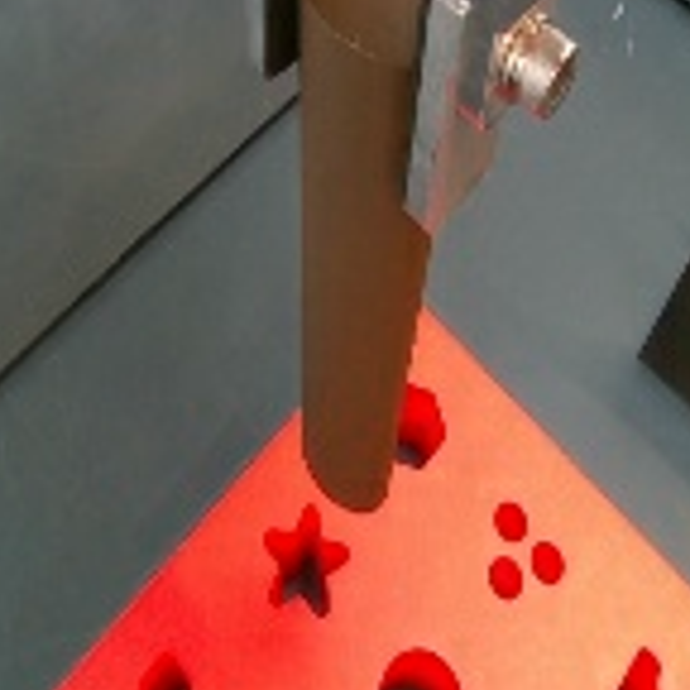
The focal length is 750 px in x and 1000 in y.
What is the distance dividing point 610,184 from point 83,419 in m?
0.346

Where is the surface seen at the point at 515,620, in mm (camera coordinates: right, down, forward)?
(72, 87, 329)

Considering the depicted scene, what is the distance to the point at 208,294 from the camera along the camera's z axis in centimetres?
44.1

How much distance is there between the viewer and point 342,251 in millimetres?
176

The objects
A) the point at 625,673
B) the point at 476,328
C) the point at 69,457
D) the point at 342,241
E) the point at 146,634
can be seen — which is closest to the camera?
the point at 342,241

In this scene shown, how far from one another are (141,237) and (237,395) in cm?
10.3

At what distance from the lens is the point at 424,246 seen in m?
0.180

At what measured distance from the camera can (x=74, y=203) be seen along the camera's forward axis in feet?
1.375

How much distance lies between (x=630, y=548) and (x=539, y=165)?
21.8 centimetres

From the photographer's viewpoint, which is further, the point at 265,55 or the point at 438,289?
the point at 438,289

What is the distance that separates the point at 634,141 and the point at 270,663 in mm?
360

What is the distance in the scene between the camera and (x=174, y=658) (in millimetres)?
323

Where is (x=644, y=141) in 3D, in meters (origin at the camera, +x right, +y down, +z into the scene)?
(0.204, -0.105, 0.510)

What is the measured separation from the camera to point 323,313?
19.7cm

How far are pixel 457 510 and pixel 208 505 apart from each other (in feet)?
0.425

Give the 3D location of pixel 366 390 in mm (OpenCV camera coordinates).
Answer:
(6, 9, 216)

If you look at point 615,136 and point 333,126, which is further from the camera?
point 615,136

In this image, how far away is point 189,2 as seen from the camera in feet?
1.458

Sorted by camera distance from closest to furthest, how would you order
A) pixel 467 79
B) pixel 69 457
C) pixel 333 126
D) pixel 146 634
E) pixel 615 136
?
pixel 467 79
pixel 333 126
pixel 146 634
pixel 69 457
pixel 615 136

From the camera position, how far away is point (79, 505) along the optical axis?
1.275 feet

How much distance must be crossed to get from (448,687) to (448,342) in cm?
12.0

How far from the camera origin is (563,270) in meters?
0.464

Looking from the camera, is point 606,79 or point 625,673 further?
point 606,79
